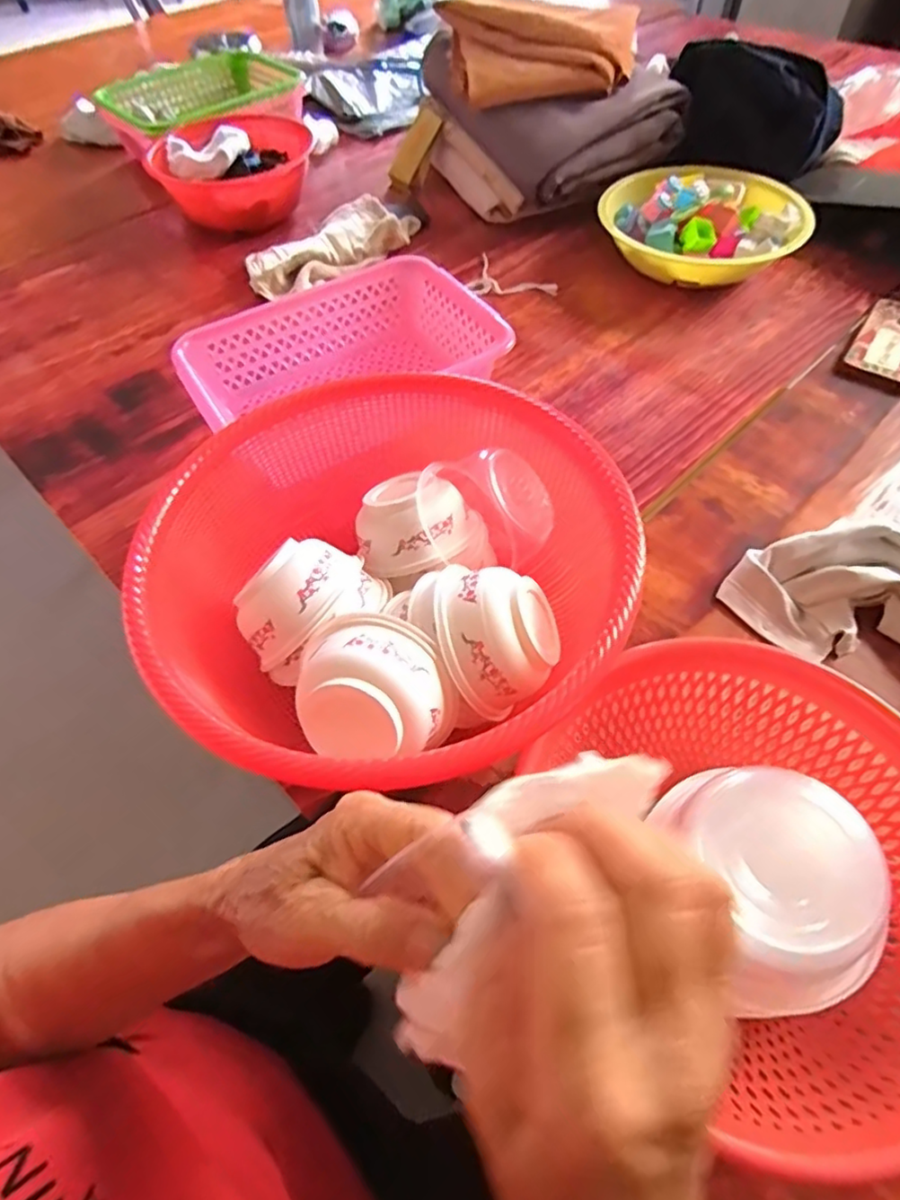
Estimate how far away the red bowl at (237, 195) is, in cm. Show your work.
Opposite edges: (142, 162), (309, 162)
Actual size ≈ 25.2 cm
Size in pixels = 309 - 142 = 167 px
Focal length ≈ 620 px
Depth = focal length × actual size / size in pixels = 620 × 25.2 / 167 = 93.6 cm
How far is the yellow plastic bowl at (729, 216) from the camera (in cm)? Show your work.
Opposite edges: (597, 217), (816, 217)
Actual size ≈ 28.1 cm
Size in pixels = 816 - 597 = 219 px
Depth = focal length × actual size / size in pixels = 620 × 28.1 / 219 = 79.6 cm
